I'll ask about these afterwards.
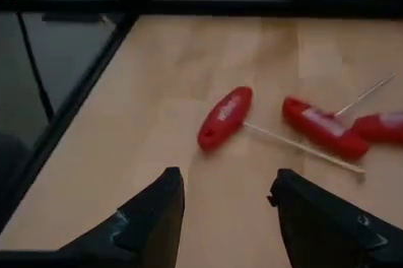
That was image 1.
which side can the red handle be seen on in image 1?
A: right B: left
A
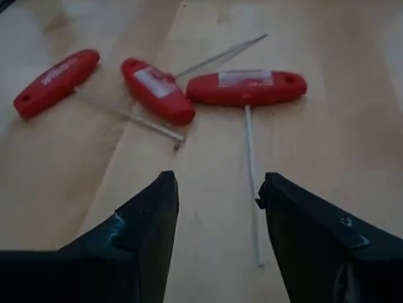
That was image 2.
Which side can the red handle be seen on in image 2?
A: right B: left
B
